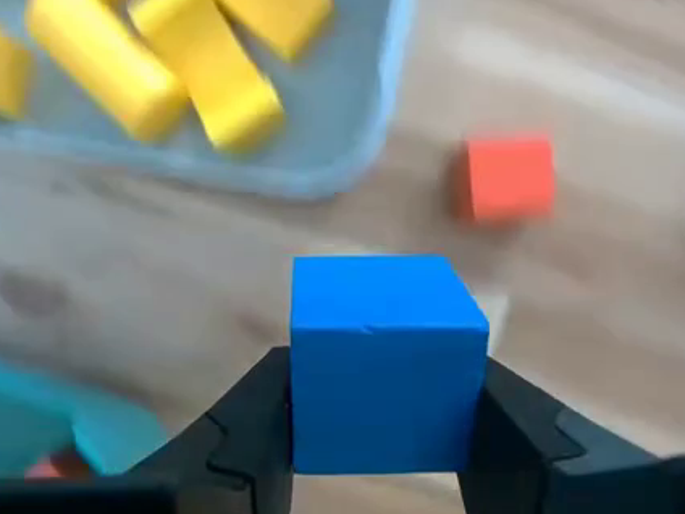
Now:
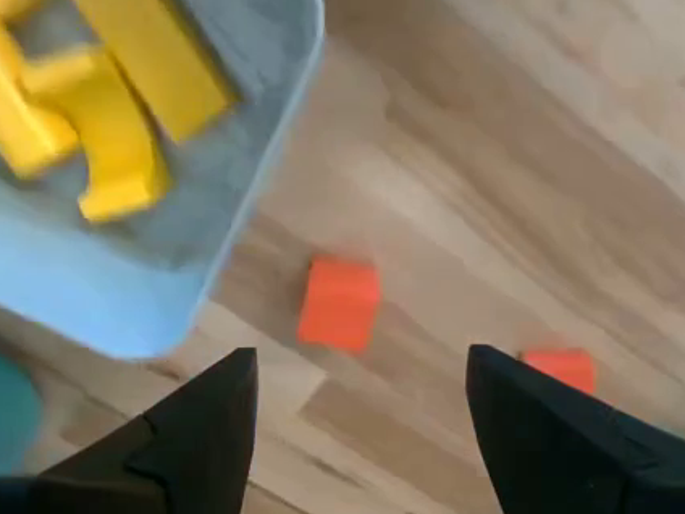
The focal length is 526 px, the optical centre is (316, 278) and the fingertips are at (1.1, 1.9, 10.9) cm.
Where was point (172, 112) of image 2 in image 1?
[270, 18]
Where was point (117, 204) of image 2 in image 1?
[243, 114]
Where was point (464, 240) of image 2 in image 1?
[598, 84]
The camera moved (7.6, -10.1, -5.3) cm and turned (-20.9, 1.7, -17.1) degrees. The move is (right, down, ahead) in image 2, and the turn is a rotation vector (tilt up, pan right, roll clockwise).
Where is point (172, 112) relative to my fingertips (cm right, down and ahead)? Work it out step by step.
Match in image 1: (270, 18)
Lens distortion: small
With the camera's turn undone = (270, 18) rotated by (20.9, -1.7, 17.1) degrees = (376, -293)
Shift in y = -293 − 112 = -405 px
Pixels from centre = -293 − 278 = -571 px
Depth = (focal length × move down − pixels from centre × move ahead) ÷ shift = (526 × (-10.1) − (-571) × (-5.3)) ÷ (-405) = (-5312.6 − 3026.3) ÷ (-405) = -8338.9 ÷ (-405) = 20.6 cm
Right of the camera = (x − centre x) × depth ÷ focal length = (172 − 316) × 20.6 ÷ 526 = -5.6 cm
Down from the camera = (y − centre y) × depth ÷ focal length = (112 − 278) × 20.6 ÷ 526 = -6.5 cm
Offset = (right, down, depth) − fingertips = (-5.6, -6.5, 20.6) − (1.1, 1.9, 10.9) = (-6.7, -8.4, 9.7) cm
Between the fingers? no
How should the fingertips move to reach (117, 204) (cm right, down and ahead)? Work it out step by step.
Match in image 1: (243, 114)
Lens distortion: small
With the camera's turn undone = (243, 114) rotated by (20.9, -1.7, 17.1) degrees = (305, -156)
Shift in y = -156 − 204 = -360 px
Pixels from centre = -156 − 278 = -434 px
Depth = (focal length × move down − pixels from centre × move ahead) ÷ shift = (526 × (-10.1) − (-434) × (-5.3)) ÷ (-360) = (-5312.6 − 2300.2) ÷ (-360) = -7612.8 ÷ (-360) = 21.1 cm
Right of the camera = (x − centre x) × depth ÷ focal length = (117 − 316) × 21.1 ÷ 526 = -8.0 cm
Down from the camera = (y − centre y) × depth ÷ focal length = (204 − 278) × 21.1 ÷ 526 = -3.0 cm
Offset = (right, down, depth) − fingertips = (-8.0, -3.0, 21.1) − (1.1, 1.9, 10.9) = (-9.1, -4.9, 10.2) cm
Between the fingers? no
